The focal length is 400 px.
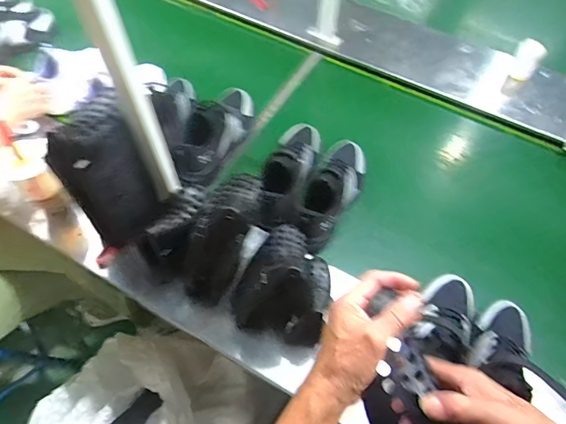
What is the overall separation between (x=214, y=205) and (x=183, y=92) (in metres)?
0.467

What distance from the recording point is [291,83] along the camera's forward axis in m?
1.039

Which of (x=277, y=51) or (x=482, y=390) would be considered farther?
(x=277, y=51)

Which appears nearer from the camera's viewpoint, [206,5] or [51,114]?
[51,114]

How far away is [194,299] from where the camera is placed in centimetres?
72.8

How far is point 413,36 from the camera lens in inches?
43.87

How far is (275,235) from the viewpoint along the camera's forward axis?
0.658 m

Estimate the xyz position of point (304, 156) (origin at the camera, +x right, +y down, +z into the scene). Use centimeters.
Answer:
(4.6, -11.4, 83.6)

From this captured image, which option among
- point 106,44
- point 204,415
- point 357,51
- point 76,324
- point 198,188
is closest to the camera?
point 106,44

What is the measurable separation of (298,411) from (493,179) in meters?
0.960

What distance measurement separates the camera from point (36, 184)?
30.14 inches

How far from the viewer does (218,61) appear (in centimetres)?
128.1

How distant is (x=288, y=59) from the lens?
1124mm

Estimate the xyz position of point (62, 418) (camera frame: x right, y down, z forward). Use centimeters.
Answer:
(-52.2, 49.0, 97.4)

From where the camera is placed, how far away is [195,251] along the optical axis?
2.172ft

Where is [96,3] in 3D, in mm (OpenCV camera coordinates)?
(-198, -222, 436)

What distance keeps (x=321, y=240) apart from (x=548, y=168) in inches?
23.80

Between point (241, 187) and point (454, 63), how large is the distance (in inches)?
33.63

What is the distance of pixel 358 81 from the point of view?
1.126 meters

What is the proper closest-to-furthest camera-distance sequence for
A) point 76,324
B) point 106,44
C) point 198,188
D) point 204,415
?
point 106,44 < point 198,188 < point 204,415 < point 76,324

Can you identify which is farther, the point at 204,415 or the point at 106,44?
the point at 204,415

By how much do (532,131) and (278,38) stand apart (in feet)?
2.265

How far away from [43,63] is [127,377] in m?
0.743
